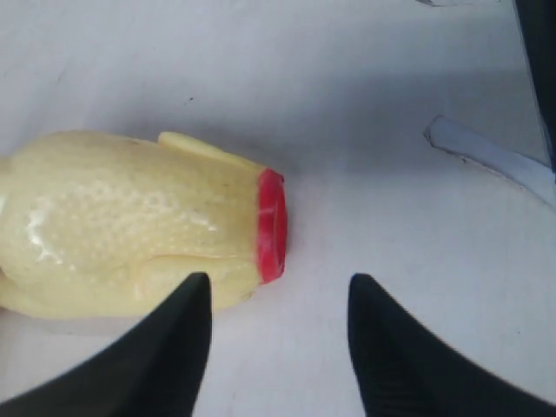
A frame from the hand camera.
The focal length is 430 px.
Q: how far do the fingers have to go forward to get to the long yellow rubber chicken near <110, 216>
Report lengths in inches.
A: That'd be 2.1 in.
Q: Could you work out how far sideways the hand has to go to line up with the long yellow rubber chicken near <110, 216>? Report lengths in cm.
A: Close to 6.7 cm left.
